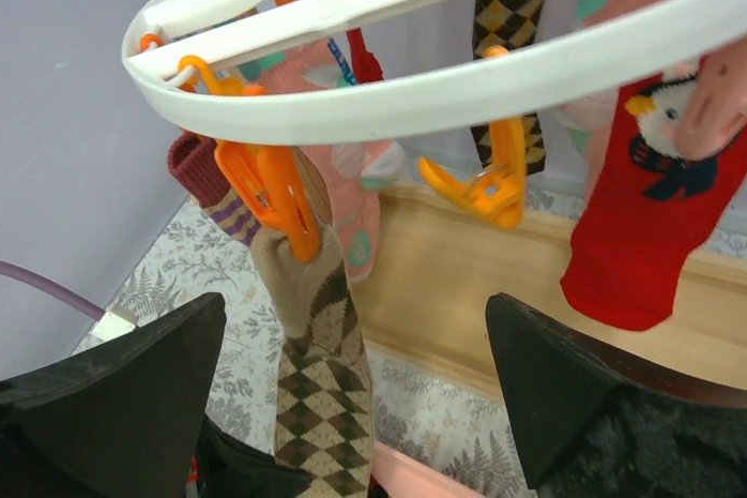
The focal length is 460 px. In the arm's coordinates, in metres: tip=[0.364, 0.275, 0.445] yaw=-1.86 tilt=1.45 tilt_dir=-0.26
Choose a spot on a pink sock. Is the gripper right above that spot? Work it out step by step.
Pink sock: pixel (332, 161)
Going straight down, the gripper lands at: (460, 473)
Error right in the picture: about -0.075 m
Error up in the picture: about 0.247 m
Picture right, in the arm's axes = (cos(yaw), sin(yaw)) = (cos(-1.86), sin(-1.86)) = (-0.285, -0.958)
Picture up, in the arm's axes = (-sin(yaw), cos(yaw)) = (0.958, -0.285)
Move = error right * picture right + error up * picture up = -0.075 * (-0.285, -0.958) + 0.247 * (0.958, -0.285) = (0.258, 0.001) m
Target = tip + move = (0.364, 0.275) + (0.258, 0.001) = (0.622, 0.276) m
Length of the move = sqrt(0.258^2 + 0.001^2) = 0.258 m
Lined up (within 0.02 m)? 0.258 >= 0.02, so no
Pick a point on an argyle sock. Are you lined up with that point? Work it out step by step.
Argyle sock: pixel (323, 425)
Going straight down, the gripper lands at: (460, 473)
Error right in the picture: about -0.079 m
Error up in the picture: about 0.008 m
Picture right, in the arm's axes = (cos(yaw), sin(yaw)) = (cos(-1.86), sin(-1.86)) = (-0.285, -0.958)
Picture up, in the arm's axes = (-sin(yaw), cos(yaw)) = (0.958, -0.285)
Move = error right * picture right + error up * picture up = -0.079 * (-0.285, -0.958) + 0.008 * (0.958, -0.285) = (0.030, 0.073) m
Target = tip + move = (0.364, 0.275) + (0.030, 0.073) = (0.394, 0.348) m
Length of the move = sqrt(0.030^2 + 0.073^2) = 0.079 m
Lined up (within 0.02 m)? 0.079 >= 0.02, so no
